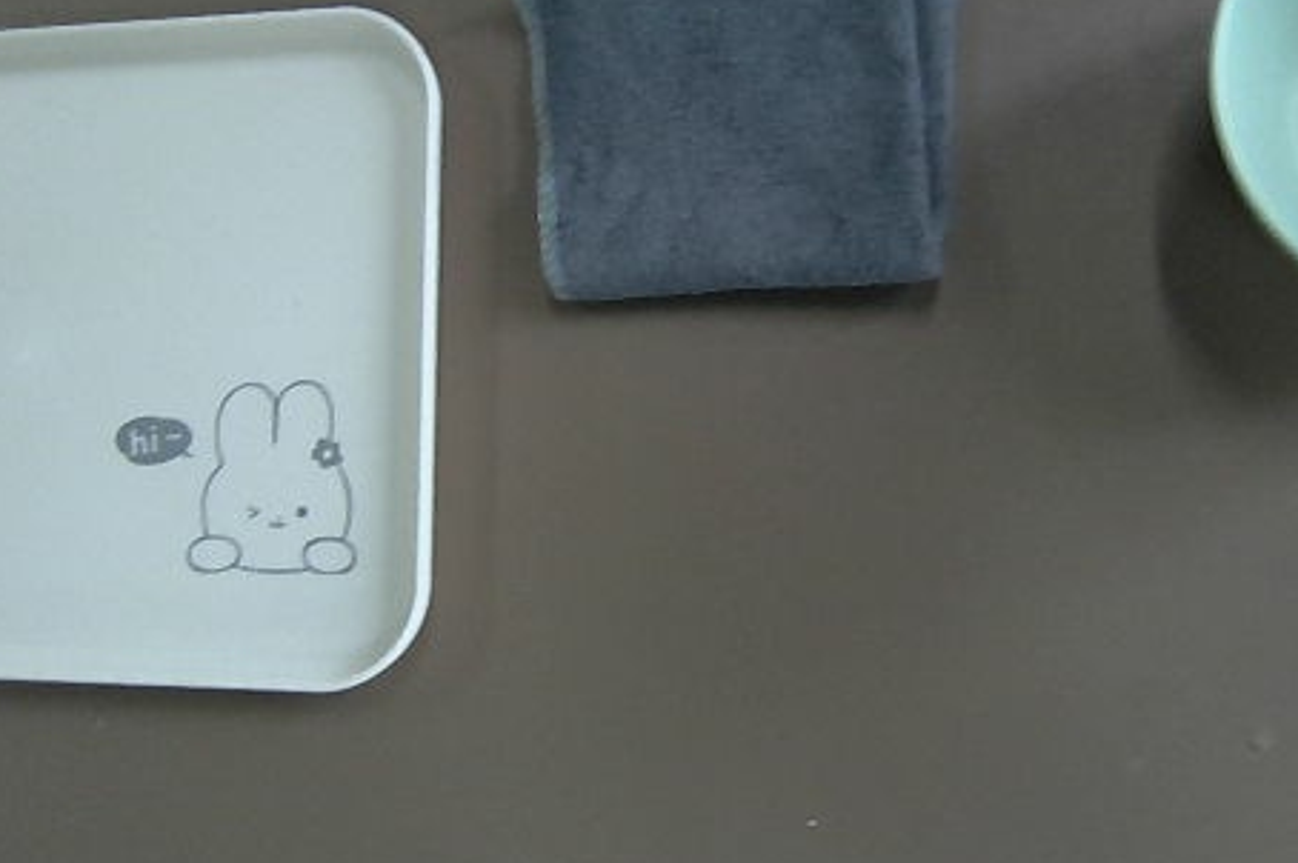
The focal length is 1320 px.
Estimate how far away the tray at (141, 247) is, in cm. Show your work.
Physical size ≈ 22.4 cm
Opposite edges: (142, 24), (142, 681)
Size in pixels = 681 − 24 = 657 px
Distance = focal length × physical size ÷ size in pixels = 1320 × 22.4 ÷ 657 = 45.0 cm
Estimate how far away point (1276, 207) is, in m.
0.360
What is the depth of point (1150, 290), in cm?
38.7
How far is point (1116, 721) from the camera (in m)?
0.379
